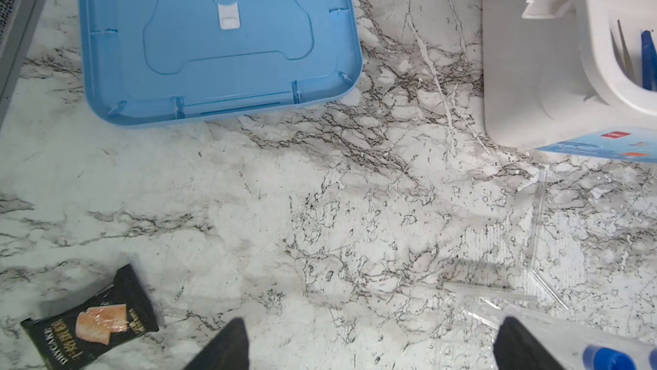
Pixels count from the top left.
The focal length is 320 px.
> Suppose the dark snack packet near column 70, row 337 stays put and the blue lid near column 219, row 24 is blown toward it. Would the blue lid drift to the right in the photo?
no
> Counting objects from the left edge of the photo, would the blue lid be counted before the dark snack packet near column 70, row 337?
no
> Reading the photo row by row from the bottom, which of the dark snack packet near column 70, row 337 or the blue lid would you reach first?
the dark snack packet
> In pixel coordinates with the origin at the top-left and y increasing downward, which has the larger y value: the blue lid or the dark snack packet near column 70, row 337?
the dark snack packet
